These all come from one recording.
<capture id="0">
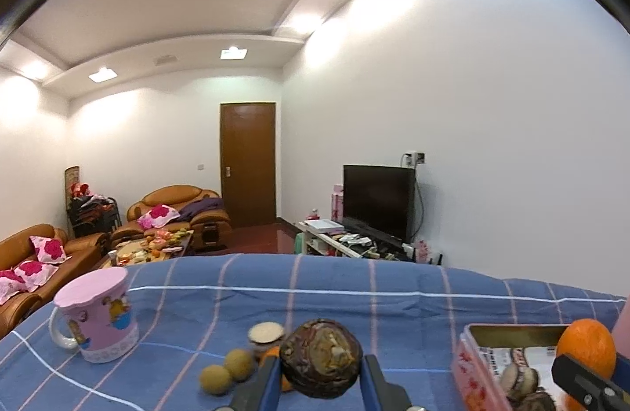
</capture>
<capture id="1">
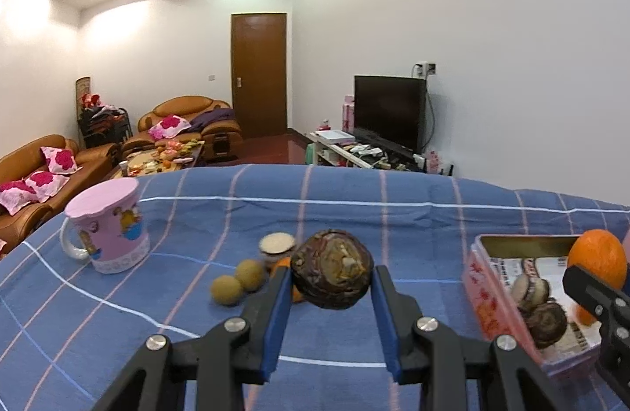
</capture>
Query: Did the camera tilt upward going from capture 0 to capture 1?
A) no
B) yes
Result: A
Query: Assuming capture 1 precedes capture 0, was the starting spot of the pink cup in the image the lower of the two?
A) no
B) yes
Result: A
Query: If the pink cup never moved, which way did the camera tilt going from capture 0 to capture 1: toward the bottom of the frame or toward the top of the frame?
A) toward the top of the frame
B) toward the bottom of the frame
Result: B
